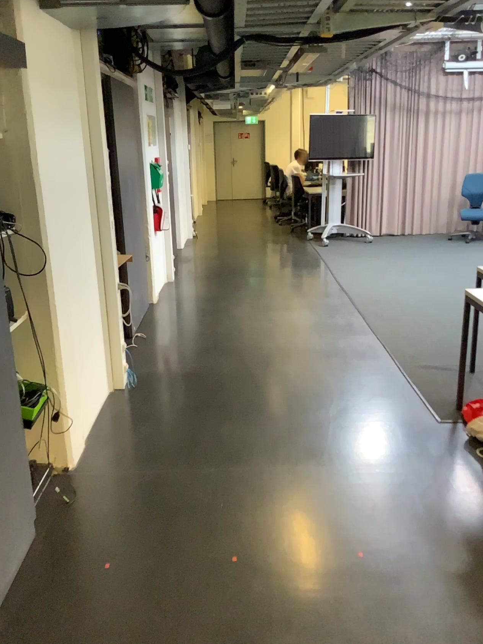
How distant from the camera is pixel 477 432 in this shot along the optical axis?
2.90 metres

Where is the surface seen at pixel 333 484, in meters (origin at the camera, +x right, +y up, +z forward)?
(0.44, -0.77, 2.91)

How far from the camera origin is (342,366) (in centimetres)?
438

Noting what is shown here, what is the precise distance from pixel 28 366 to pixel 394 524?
177 cm

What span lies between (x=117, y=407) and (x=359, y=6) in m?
2.55

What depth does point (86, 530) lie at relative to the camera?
102 inches

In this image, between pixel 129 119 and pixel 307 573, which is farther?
pixel 129 119

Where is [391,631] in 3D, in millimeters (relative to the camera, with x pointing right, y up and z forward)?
(499, -1030, 2052)

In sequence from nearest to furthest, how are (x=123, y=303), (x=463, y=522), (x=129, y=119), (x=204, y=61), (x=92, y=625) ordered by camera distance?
1. (x=92, y=625)
2. (x=463, y=522)
3. (x=204, y=61)
4. (x=123, y=303)
5. (x=129, y=119)

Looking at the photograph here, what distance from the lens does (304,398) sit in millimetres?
3885

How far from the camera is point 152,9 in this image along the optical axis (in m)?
2.70

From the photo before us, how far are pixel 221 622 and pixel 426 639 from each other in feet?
2.22

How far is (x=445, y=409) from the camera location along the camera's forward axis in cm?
371

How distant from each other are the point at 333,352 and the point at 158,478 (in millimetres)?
2077

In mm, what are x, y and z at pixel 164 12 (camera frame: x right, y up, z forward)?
(-346, 1382, 2715)

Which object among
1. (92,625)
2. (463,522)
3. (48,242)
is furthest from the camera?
(48,242)

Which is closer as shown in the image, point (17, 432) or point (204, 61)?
point (17, 432)

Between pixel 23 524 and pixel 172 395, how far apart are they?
1.63 m

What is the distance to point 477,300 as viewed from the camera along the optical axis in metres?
3.21

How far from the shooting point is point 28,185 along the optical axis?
8.65 feet

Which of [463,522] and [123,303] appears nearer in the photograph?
[463,522]

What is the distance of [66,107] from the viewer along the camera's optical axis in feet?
10.5

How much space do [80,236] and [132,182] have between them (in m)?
1.66
